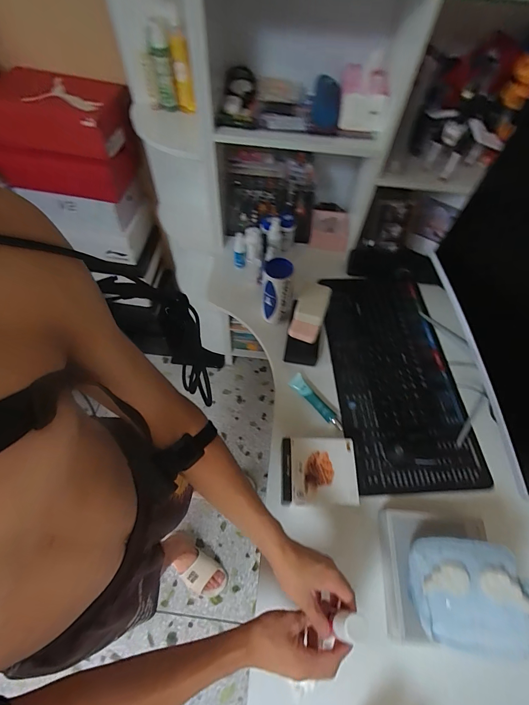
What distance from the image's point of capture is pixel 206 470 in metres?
0.441

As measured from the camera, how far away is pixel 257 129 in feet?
2.586

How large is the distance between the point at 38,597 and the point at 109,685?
0.556 ft

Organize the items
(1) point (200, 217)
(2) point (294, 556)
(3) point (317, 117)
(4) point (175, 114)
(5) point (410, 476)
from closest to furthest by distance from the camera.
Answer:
1. (2) point (294, 556)
2. (5) point (410, 476)
3. (3) point (317, 117)
4. (4) point (175, 114)
5. (1) point (200, 217)

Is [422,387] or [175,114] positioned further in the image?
[175,114]

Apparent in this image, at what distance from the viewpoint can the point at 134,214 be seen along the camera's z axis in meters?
1.318

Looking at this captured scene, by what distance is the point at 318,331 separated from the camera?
0.812 metres

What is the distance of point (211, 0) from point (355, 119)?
0.473m

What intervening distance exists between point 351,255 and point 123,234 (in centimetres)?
78.7

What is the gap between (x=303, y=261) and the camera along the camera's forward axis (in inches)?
41.10

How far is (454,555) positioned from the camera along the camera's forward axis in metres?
0.525

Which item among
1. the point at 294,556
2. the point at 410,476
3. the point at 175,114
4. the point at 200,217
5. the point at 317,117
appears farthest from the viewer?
the point at 200,217

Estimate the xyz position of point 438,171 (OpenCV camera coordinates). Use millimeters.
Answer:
(410, -429, 800)

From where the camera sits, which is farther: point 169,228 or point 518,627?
point 169,228

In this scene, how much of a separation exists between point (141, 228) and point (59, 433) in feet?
4.185

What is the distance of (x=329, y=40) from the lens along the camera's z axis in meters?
0.762

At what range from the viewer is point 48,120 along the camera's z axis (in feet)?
3.013

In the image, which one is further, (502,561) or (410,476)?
(410,476)

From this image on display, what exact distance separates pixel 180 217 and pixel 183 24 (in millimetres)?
506

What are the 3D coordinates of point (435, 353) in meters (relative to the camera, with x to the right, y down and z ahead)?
(0.441, 0.003, 0.870)

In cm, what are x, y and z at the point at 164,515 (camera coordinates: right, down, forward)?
(-15.9, 26.0, 53.8)

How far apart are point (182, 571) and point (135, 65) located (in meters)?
1.547

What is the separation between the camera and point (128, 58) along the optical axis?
0.865 metres
